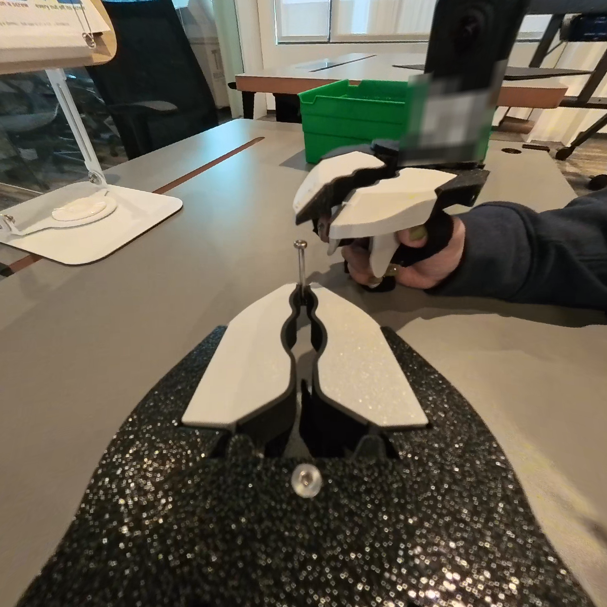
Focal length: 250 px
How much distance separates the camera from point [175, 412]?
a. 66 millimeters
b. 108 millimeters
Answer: a
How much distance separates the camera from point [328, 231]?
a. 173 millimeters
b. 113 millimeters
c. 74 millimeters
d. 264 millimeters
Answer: b
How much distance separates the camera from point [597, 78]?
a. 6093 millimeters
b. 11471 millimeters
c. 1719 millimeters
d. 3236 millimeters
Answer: c
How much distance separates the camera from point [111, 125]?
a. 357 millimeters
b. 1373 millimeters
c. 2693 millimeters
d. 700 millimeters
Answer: c
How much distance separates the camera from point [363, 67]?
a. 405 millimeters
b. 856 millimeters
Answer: b
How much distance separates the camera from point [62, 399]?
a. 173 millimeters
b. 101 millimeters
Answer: a
